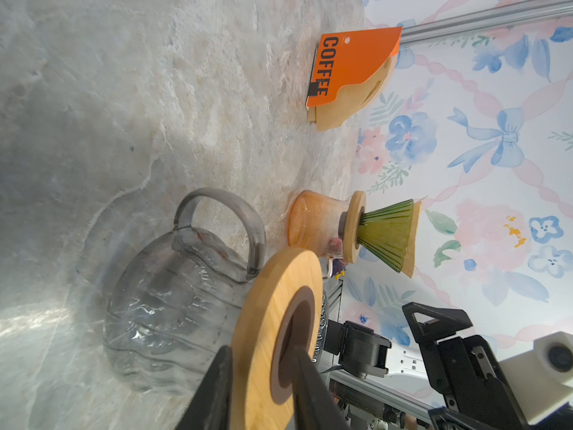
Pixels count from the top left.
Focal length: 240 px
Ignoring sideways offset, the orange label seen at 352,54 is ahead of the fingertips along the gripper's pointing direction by 14 inches.
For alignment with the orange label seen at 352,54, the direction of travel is right.
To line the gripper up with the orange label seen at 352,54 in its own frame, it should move 5 inches right and 5 inches up.
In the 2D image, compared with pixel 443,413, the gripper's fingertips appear higher.
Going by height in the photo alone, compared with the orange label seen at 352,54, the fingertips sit lower.
